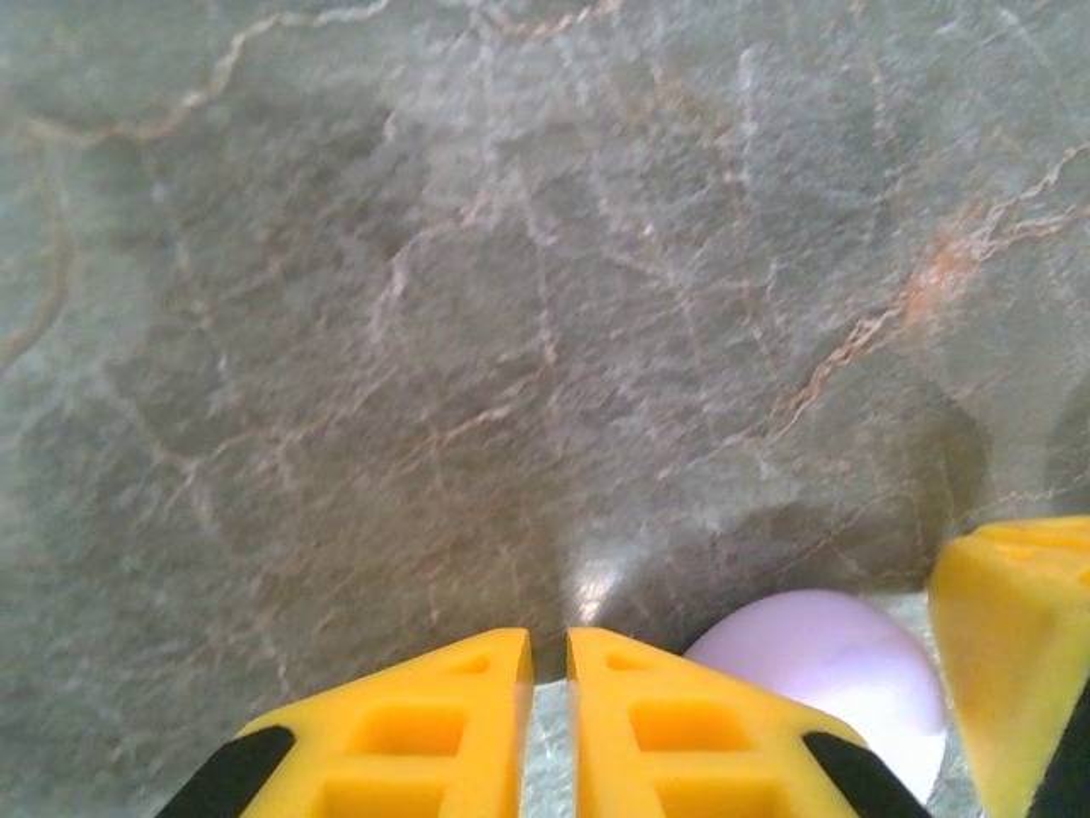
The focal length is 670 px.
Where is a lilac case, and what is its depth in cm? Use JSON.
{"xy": [830, 680], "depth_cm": 9.0}
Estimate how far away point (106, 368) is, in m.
0.067
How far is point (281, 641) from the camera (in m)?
0.081
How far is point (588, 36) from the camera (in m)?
0.074
